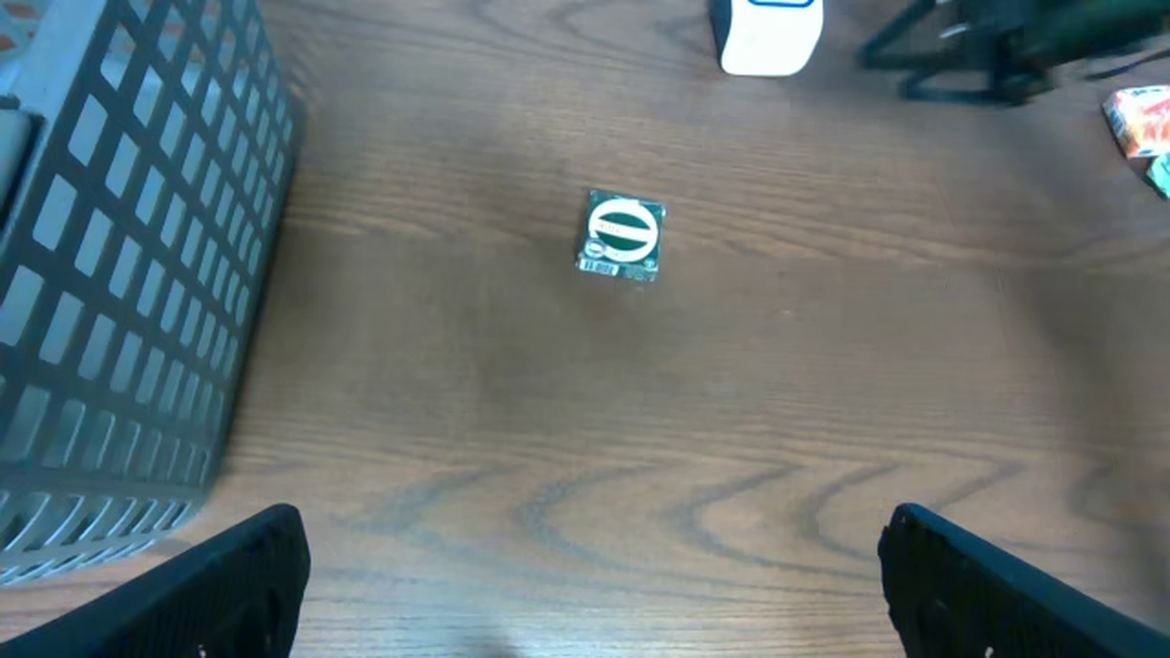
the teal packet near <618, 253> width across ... 6 centimetres.
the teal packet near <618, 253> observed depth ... 48 centimetres.
